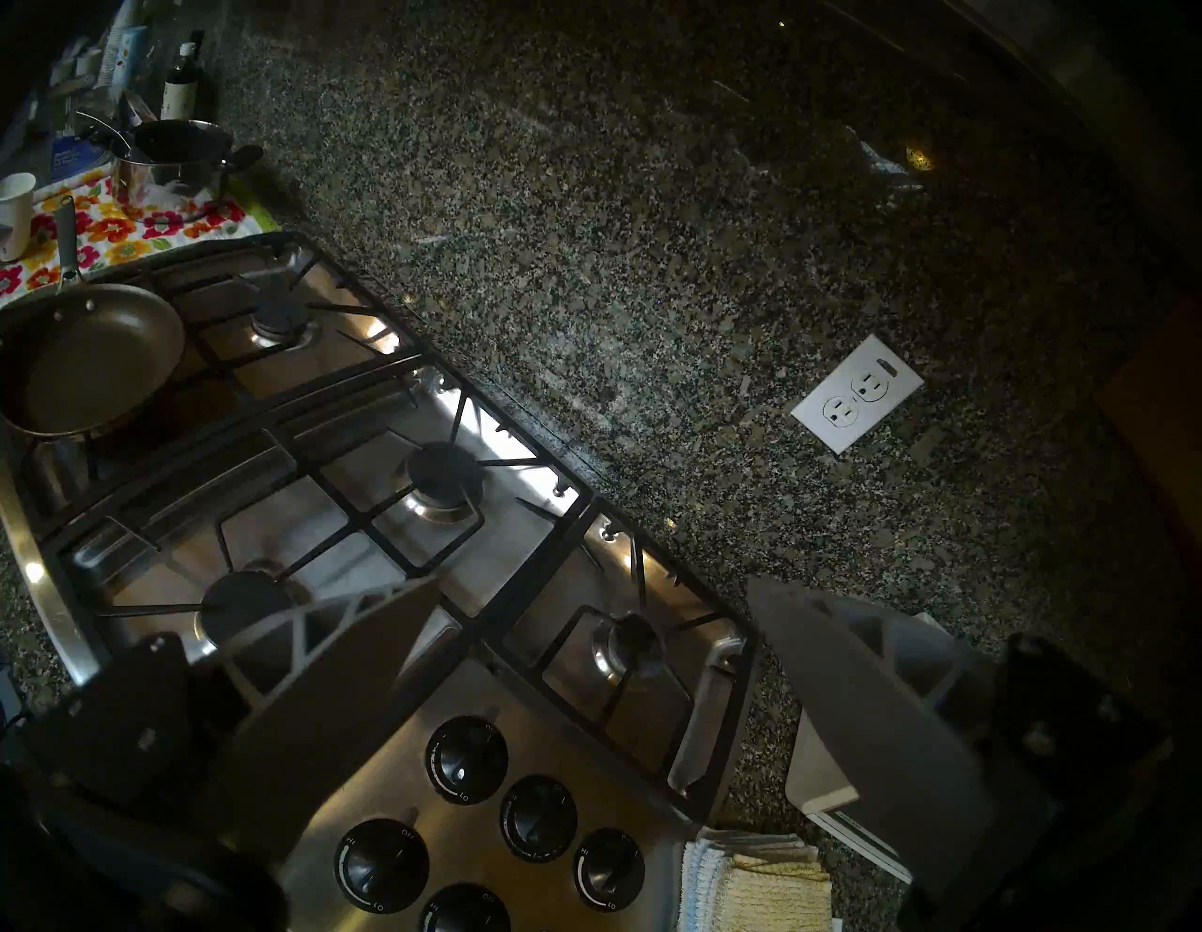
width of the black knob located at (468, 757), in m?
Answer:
0.066m.
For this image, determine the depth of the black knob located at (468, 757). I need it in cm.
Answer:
34.2cm.
